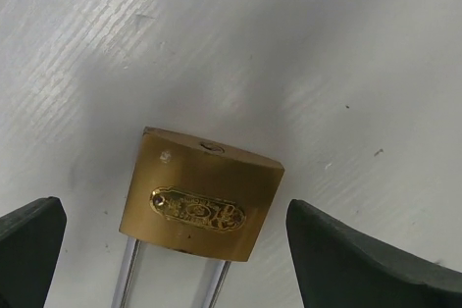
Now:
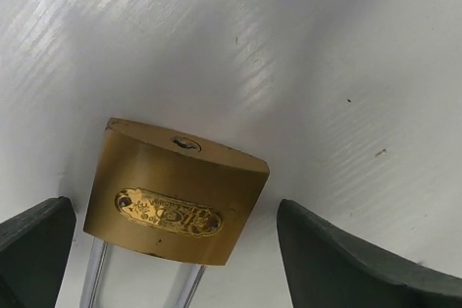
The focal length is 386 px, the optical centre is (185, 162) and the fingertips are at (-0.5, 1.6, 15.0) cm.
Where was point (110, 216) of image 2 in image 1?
[144, 214]
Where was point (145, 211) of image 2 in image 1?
[177, 208]
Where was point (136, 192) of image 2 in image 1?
[169, 190]
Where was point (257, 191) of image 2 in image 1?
[275, 186]
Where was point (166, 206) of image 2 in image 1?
[196, 202]
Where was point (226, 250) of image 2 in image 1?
[248, 246]
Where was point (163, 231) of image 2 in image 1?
[192, 227]
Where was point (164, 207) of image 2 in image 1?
[194, 203]
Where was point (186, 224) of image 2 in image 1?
[213, 219]
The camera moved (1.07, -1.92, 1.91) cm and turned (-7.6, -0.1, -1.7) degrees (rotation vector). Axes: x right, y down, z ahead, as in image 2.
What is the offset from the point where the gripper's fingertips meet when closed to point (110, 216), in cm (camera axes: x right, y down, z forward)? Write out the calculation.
Same point in image 1: (144, 214)
Lens distortion: small
Without the rotation = (144, 214) rotated by (7.6, 0.1, 1.7) degrees = (144, 161)
Disparity in y = 161 - 216 = -55 px
Pixels from centre = 161 - 162 = -1 px
Depth = (focal length * move down - pixels from centre * move ahead) / disparity = (386 * (-1.92) - (-1) * 1.91) / (-55) = (-741.12 - (-1.91)) / (-55) = -739.21 / (-55) = 13.4 cm
Right of the camera = (x - centre x) * depth / focal length = (110 - 185) * 13.4 / 386 = -2.6 cm
Down from the camera = (y - centre y) * depth / focal length = (216 - 162) * 13.4 / 386 = 1.9 cm
From the fingertips = (right, down, depth) - fingertips = (-2.6, 1.9, 13.4) - (-0.5, 1.6, 15.0) = (-2.1, 0.3, -1.6) cm
If I closed now, would that point be between the fingertips? maybe
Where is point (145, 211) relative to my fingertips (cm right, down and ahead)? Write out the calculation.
Same point in image 1: (177, 208)
Lens distortion: small
Without the rotation = (177, 208) rotated by (7.6, 0.1, 1.7) degrees = (177, 156)
Disparity in y = 156 - 211 = -55 px
Pixels from centre = 156 - 162 = -6 px
Depth = (focal length * move down - pixels from centre * move ahead) / disparity = (386 * (-1.92) - (-6) * 1.91) / (-55) = (-741.12 - (-11.46)) / (-55) = -729.66 / (-55) = 13.3 cm
Right of the camera = (x - centre x) * depth / focal length = (145 - 185) * 13.3 / 386 = -1.4 cm
Down from the camera = (y - centre y) * depth / focal length = (211 - 162) * 13.3 / 386 = 1.7 cm
From the fingertips = (right, down, depth) - fingertips = (-1.4, 1.7, 13.3) - (-0.5, 1.6, 15.0) = (-0.9, 0.1, -1.7) cm
If I closed now, would that point be between the fingertips? maybe
